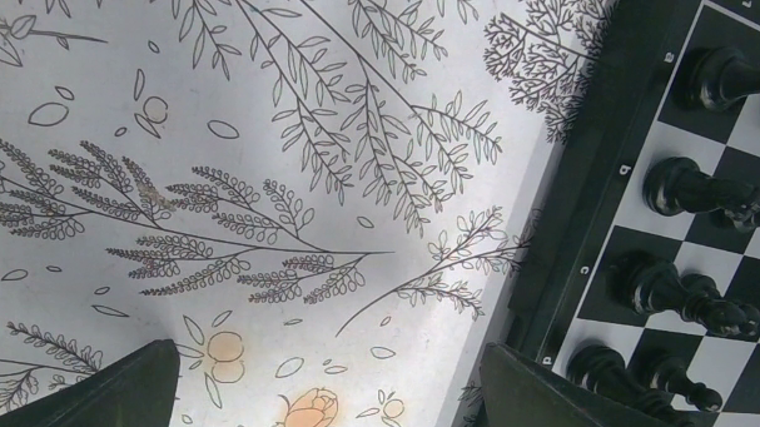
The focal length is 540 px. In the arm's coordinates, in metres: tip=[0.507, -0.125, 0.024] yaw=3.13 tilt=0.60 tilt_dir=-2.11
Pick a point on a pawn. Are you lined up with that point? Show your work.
Pawn: pixel (699, 397)
Going straight down, the gripper lands at: (313, 326)
Offset right in the picture ≈ 0.122 m
Offset up in the picture ≈ -0.028 m
Picture right, in the arm's axes = (cos(yaw), sin(yaw)) = (cos(3.13), sin(3.13)) = (-1.000, 0.012)
Picture up, in the arm's axes = (-sin(yaw), cos(yaw)) = (-0.012, -1.000)
Move = offset right · picture right + offset up · picture up = 0.122 · (-1.000, 0.012) + (-0.028) · (-0.012, -1.000) = (-0.122, 0.029) m
New position = tip + move = (0.507, -0.125) + (-0.122, 0.029) = (0.385, -0.096) m
Distance to move = √((-0.122)² + 0.029²) = 0.125 m
Lined up (within 0.02 m)? 0.125 ≥ 0.02, so no
